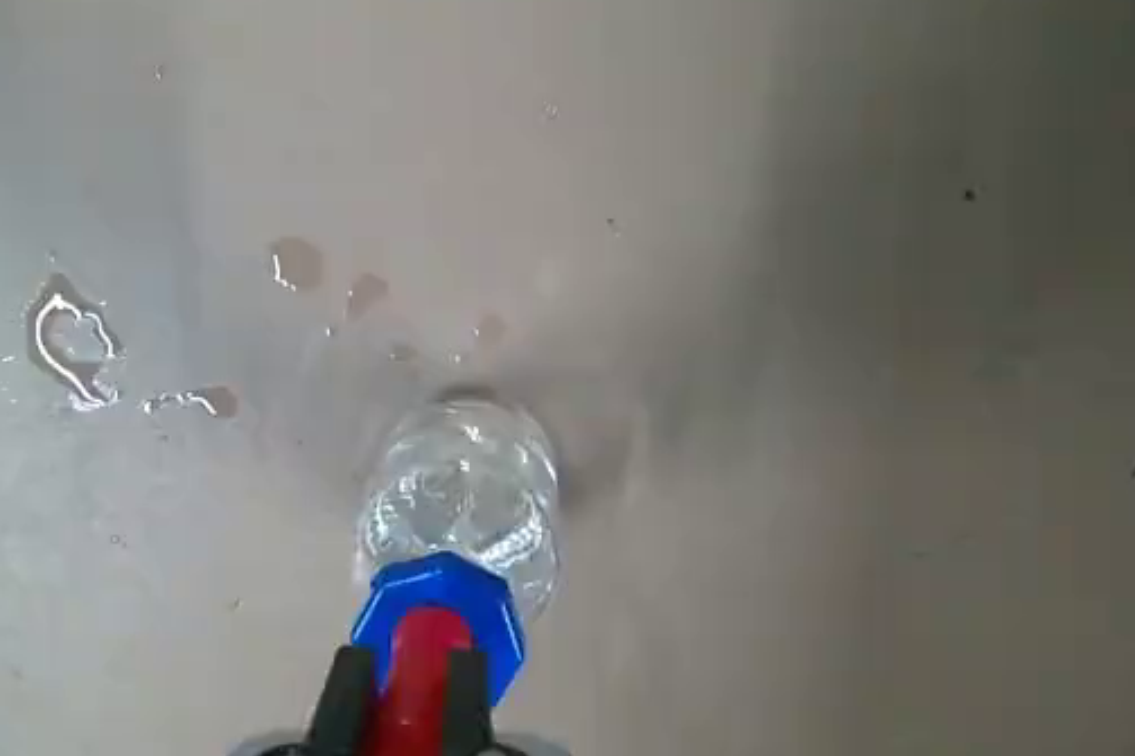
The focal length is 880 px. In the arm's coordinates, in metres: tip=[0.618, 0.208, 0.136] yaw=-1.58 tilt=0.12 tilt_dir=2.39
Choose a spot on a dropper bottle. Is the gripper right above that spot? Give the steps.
Dropper bottle: pixel (456, 490)
Where the gripper would land: (415, 691)
Gap right in the picture: about 0.001 m
Gap up in the picture: about 0.015 m
Picture right, in the arm's axes = (cos(yaw), sin(yaw)) = (cos(-1.58), sin(-1.58)) = (-0.009, -1.000)
Picture up, in the arm's axes = (-sin(yaw), cos(yaw)) = (1.000, -0.009)
Move = gap right * picture right + gap up * picture up = 0.001 * (-0.009, -1.000) + 0.015 * (1.000, -0.009) = (0.015, -0.001) m
Goal = tip + move = (0.618, 0.208) + (0.015, -0.001) = (0.633, 0.207) m
Distance to move = sqrt(0.015^2 + (-0.001)^2) = 0.015 m
Lined up (within 0.02 m)? 0.015 < 0.02, so yes
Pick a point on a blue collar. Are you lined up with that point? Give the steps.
Blue collar: pixel (486, 603)
Where the gripper would land: (415, 691)
Gap right in the picture: about 0.011 m
Gap up in the picture: about 0.007 m
Picture right, in the arm's axes = (cos(yaw), sin(yaw)) = (cos(-1.58), sin(-1.58)) = (-0.009, -1.000)
Picture up, in the arm's axes = (-sin(yaw), cos(yaw)) = (1.000, -0.009)
Move = gap right * picture right + gap up * picture up = 0.011 * (-0.009, -1.000) + 0.007 * (1.000, -0.009) = (0.007, -0.011) m
Goal = tip + move = (0.618, 0.208) + (0.007, -0.011) = (0.625, 0.197) m
Distance to move = sqrt(0.007^2 + (-0.011)^2) = 0.013 m
Lined up (within 0.02 m)? 0.013 < 0.02, so yes
